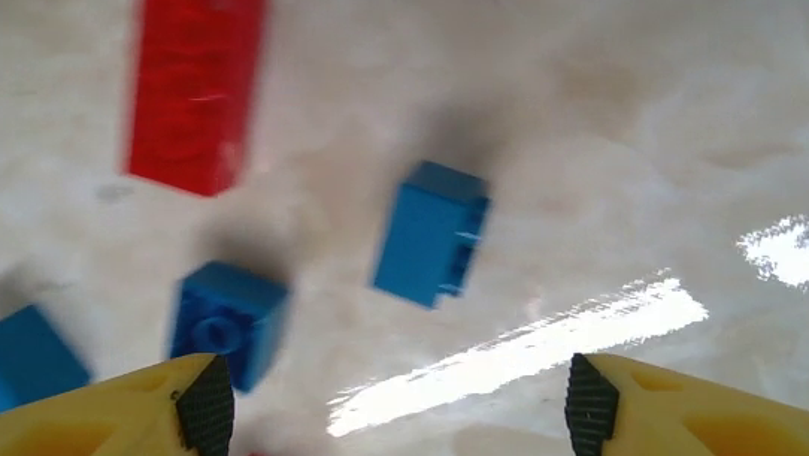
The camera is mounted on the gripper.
Question: If the image were mirrored left-to-right, which side would the blue cube at (229, 317) be on relative to the blue lego at (442, 205), left or right?
Answer: right

Question: Sweeping a ruler's edge bottom-to-top across the picture, which object does it meet first, the blue cube at (229, 317) or the red block at (203, 27)?
Answer: the blue cube

Question: Suppose the image were accidentally flipped top-to-bottom. On which side of centre would the blue cube at (229, 317) then be, left or right?
Answer: left

Question: If a tool sweeps the blue lego at (442, 205) rightward in the camera image, does the blue lego at (442, 205) get closer to the red block at (203, 27)?
Answer: no

